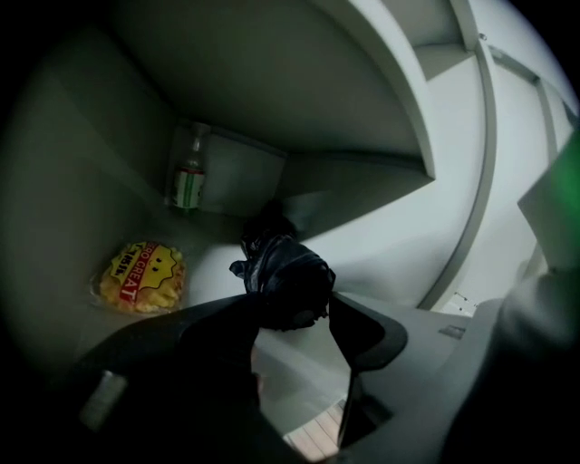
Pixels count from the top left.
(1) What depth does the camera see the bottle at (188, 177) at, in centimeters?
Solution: Roughly 22.0 centimeters.
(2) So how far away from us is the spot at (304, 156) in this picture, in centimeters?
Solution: I'd estimate 29.7 centimeters.
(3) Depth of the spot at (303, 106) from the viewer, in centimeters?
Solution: 10.6 centimeters from the camera.
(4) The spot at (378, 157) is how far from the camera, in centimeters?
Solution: I'd estimate 15.4 centimeters.
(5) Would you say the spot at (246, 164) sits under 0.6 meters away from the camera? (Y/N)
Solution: Y
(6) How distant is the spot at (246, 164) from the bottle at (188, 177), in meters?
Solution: Looks like 0.146 meters.
